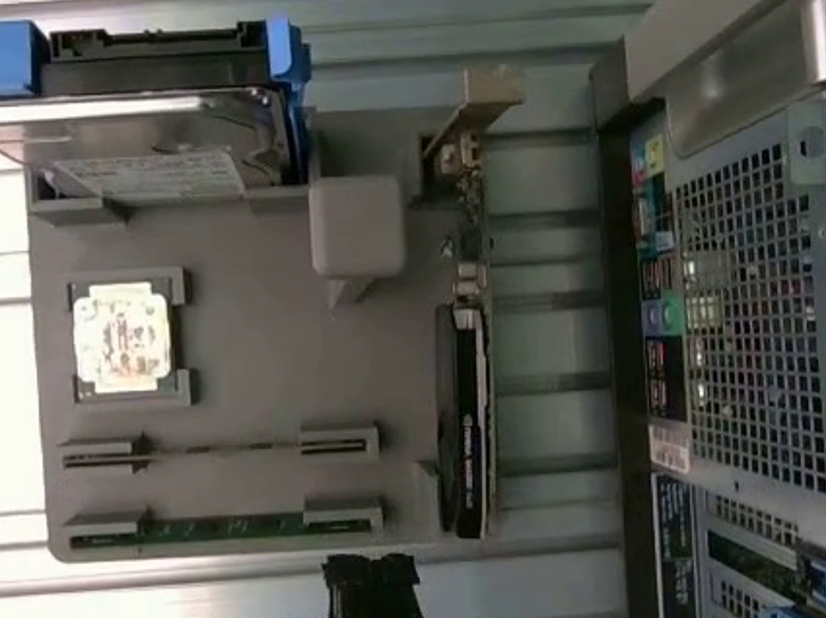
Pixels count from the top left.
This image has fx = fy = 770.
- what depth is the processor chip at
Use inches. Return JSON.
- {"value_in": 13.7}
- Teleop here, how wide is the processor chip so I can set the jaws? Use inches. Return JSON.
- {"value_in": 1.7}
